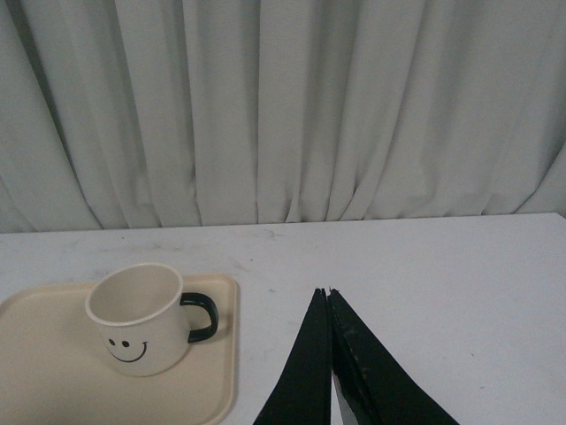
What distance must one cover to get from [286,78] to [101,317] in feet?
1.18

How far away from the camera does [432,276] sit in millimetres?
513

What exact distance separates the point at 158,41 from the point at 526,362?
0.57 meters

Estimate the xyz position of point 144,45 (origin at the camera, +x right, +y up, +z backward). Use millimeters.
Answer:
(-173, 214, -436)

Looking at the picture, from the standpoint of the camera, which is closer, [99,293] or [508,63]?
[99,293]

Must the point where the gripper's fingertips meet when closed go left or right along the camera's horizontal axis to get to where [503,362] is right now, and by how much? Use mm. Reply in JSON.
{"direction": "right", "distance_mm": 236}

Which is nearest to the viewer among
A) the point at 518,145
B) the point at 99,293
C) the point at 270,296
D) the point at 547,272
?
the point at 99,293

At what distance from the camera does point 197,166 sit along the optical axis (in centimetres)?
53.7

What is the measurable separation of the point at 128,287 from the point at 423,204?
49.7 centimetres

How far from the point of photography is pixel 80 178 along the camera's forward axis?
22.18 inches

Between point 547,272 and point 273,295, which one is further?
point 547,272

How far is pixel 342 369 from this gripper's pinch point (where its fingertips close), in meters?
0.03

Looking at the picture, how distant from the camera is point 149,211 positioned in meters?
0.60

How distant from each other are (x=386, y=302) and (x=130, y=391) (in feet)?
1.06

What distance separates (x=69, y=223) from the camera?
612mm

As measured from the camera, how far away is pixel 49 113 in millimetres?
501

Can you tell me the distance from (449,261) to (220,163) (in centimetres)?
38.4

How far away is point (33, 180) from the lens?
1.802ft

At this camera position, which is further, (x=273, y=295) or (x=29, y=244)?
(x=29, y=244)

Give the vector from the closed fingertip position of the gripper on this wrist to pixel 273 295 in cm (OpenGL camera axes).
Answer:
(-2.1, -8.5, -38.1)

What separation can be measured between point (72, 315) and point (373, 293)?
397 mm

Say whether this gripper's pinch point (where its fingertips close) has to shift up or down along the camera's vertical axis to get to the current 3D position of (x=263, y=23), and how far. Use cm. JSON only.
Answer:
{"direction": "up", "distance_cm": 25.9}

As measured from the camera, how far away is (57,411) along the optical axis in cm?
34.0

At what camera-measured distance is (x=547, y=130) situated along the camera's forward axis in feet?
1.81

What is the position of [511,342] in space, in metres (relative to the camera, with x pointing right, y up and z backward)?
(0.268, -0.147, -0.409)

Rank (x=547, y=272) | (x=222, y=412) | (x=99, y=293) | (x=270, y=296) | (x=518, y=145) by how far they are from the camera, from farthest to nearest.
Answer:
(x=518, y=145)
(x=547, y=272)
(x=270, y=296)
(x=99, y=293)
(x=222, y=412)

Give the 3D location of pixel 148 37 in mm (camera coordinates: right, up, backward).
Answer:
(-167, 221, -431)
